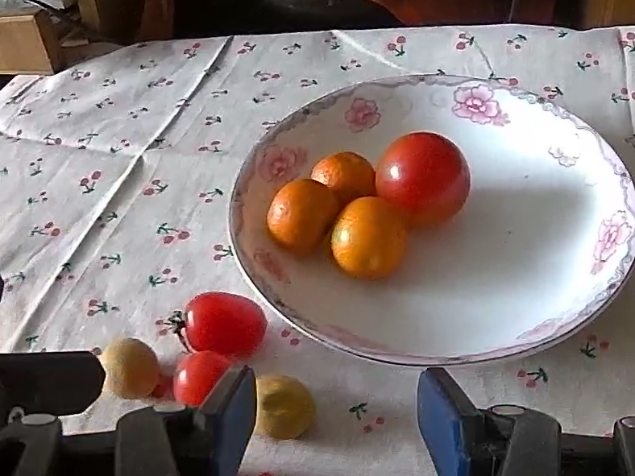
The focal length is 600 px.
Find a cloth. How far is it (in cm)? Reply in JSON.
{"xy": [90, 181], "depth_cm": 32.5}
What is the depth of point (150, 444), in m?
0.082
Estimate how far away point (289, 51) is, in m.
0.400
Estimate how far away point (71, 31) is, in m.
0.441
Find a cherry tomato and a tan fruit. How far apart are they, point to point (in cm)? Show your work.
Cherry tomato: pixel (421, 174), depth: about 24.7 cm
Tan fruit: pixel (288, 411), depth: about 20.0 cm
Offset across the image: about 10.1 cm
Depth offset = 24.7 - 20.0 = 4.7 cm
Distance = sqrt(offset across the image^2 + depth offset^2) = sqrt(10.1^2 + 4.7^2) = 11.1 cm
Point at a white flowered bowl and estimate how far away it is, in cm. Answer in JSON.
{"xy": [538, 250], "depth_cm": 25.3}
